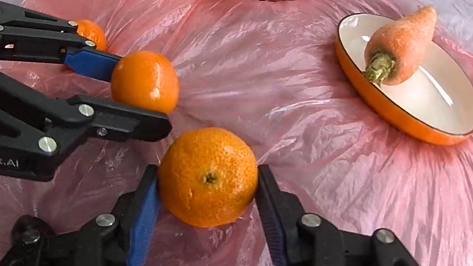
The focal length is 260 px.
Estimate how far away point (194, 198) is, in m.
0.10
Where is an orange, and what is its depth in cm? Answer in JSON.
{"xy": [206, 175], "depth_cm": 9.7}
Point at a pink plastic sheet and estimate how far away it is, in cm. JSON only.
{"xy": [258, 69], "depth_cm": 18.7}
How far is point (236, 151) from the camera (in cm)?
10.5
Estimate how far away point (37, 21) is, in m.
0.14
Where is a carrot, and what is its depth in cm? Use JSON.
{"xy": [395, 50], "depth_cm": 15.5}
